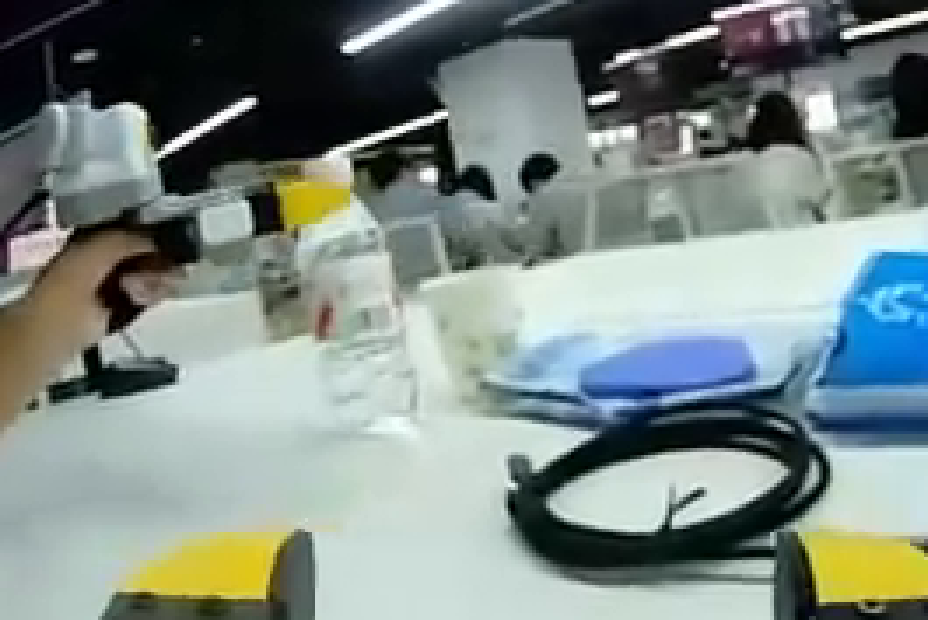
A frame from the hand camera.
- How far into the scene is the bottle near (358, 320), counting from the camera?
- About 439 mm
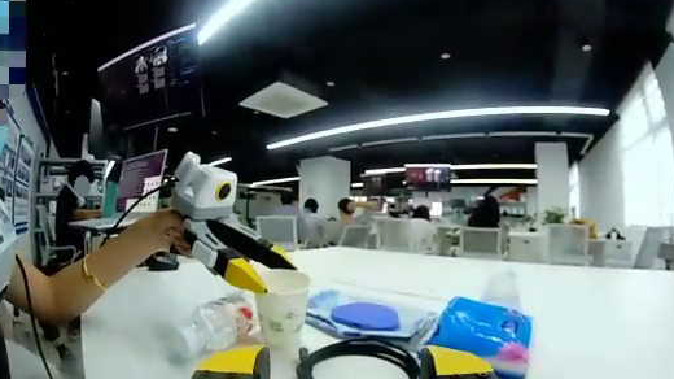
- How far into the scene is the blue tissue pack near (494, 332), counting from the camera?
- About 250 mm
